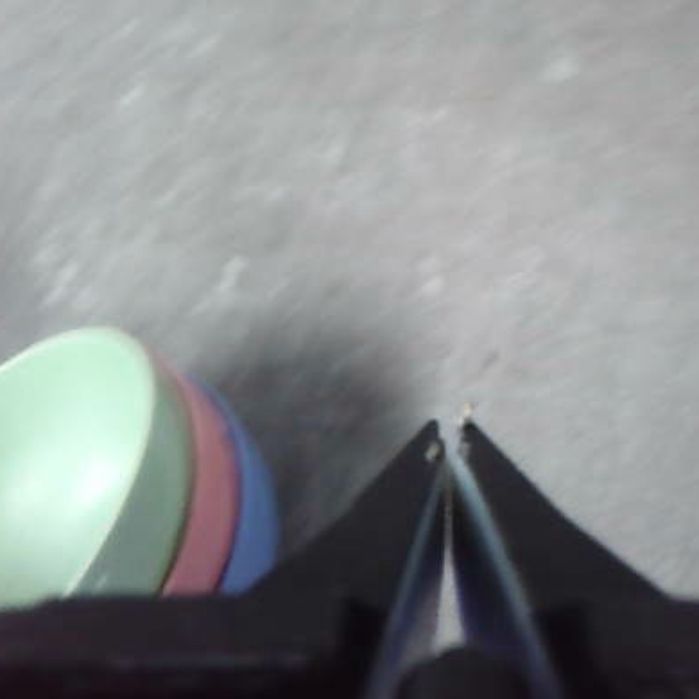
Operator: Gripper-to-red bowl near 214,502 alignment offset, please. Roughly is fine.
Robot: Left by 8 cm, down by 9 cm
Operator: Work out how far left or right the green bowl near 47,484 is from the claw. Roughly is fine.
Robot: Left by 17 cm
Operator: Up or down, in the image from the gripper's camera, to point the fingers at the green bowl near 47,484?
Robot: Down
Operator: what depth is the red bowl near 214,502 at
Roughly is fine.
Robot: 27 cm
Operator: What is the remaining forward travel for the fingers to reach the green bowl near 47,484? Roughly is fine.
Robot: 17 cm
